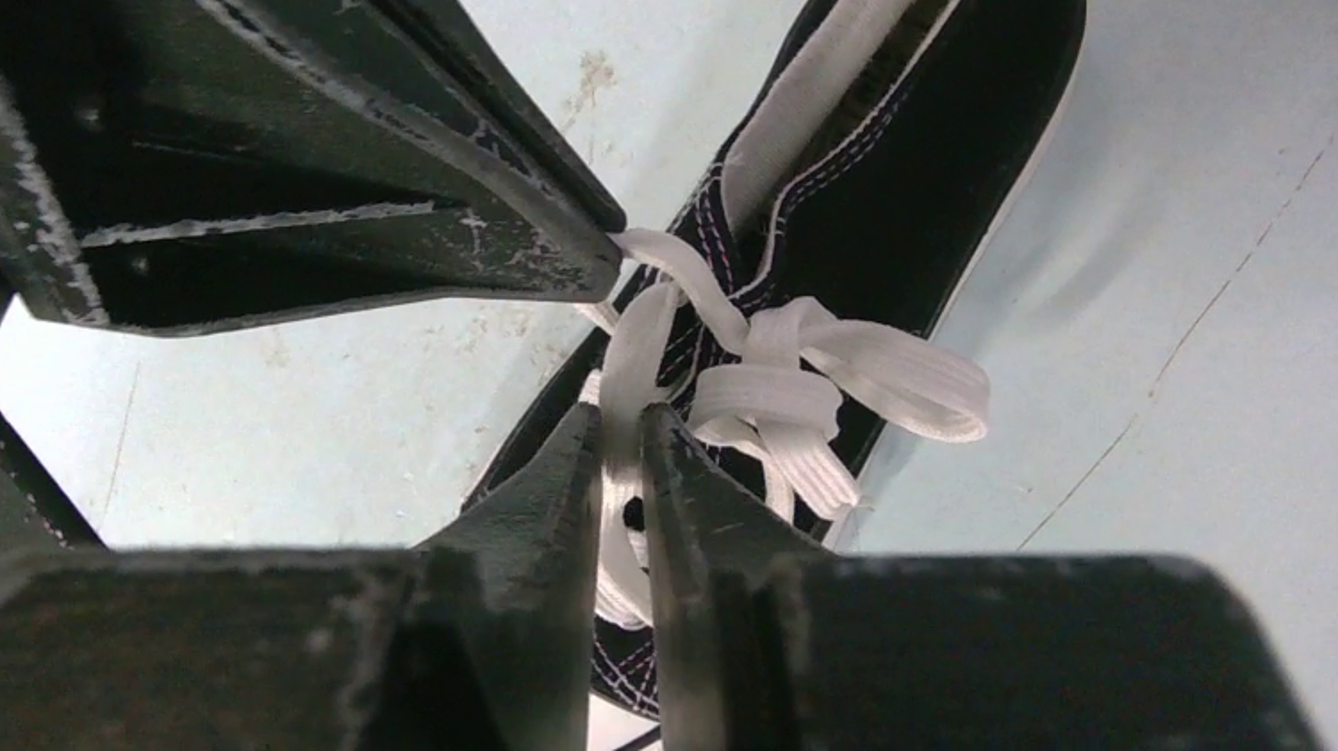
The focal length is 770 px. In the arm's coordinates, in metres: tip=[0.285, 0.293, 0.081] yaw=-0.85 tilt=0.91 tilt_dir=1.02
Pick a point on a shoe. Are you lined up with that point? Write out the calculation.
Shoe: pixel (858, 184)
Where the gripper would land if it went straight down: (714, 378)
Offset right in the picture ≈ 0.042 m
Offset up in the picture ≈ 0.045 m
Picture right, in the arm's axes = (cos(yaw), sin(yaw)) = (cos(-0.85), sin(-0.85)) = (0.660, -0.751)
Picture up, in the arm's axes = (-sin(yaw), cos(yaw)) = (0.751, 0.660)
Move = offset right * picture right + offset up * picture up = 0.042 * (0.660, -0.751) + 0.045 * (0.751, 0.660) = (0.062, -0.002) m
Target = tip + move = (0.285, 0.293) + (0.062, -0.002) = (0.347, 0.291) m
Distance to move = sqrt(0.062^2 + (-0.002)^2) = 0.062 m
Lined up (within 0.02 m)? 0.062 >= 0.02, so no
